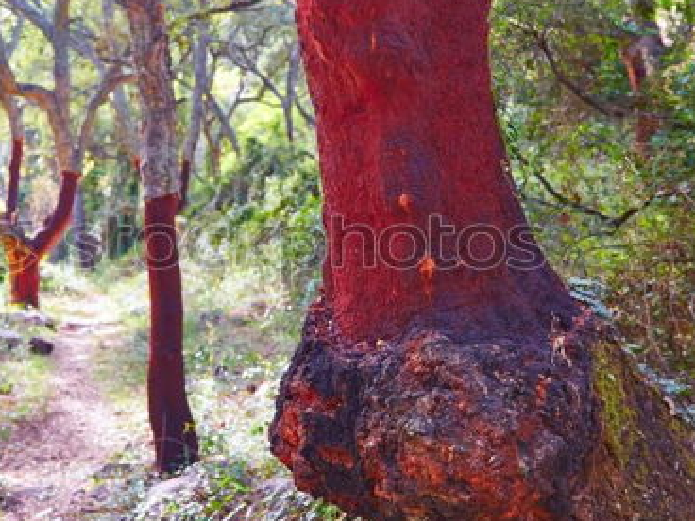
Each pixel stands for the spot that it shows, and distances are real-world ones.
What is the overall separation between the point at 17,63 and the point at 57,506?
2034 centimetres

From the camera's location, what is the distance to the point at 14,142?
14060 millimetres

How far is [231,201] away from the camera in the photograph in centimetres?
1759

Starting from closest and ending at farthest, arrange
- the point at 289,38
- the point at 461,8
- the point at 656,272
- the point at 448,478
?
1. the point at 448,478
2. the point at 461,8
3. the point at 656,272
4. the point at 289,38

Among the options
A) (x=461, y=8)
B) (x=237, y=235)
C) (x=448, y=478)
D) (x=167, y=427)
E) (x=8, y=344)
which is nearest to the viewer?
(x=448, y=478)

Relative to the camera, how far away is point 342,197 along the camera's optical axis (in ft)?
9.28

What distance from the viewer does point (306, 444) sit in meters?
2.66

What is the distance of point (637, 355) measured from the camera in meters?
4.48

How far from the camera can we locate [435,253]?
2670 millimetres

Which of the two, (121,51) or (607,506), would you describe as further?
(121,51)

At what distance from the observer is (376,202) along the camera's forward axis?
2.71m

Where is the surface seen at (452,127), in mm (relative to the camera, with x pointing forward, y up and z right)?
(2742, 482, 371)

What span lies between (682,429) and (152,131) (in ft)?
14.3

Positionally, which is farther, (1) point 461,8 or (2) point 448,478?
(1) point 461,8

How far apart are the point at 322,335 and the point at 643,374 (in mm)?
1281

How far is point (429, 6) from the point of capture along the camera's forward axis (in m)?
2.70

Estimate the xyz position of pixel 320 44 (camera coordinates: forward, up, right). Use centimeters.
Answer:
(275, 80, -11)

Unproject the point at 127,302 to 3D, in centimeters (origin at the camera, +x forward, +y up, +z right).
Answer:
(1356, -80, -413)

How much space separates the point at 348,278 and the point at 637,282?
2575 millimetres

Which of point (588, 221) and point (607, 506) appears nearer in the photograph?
point (607, 506)

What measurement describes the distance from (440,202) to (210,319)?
27.8 ft

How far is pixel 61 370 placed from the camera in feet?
30.1

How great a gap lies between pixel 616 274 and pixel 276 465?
8.01 ft
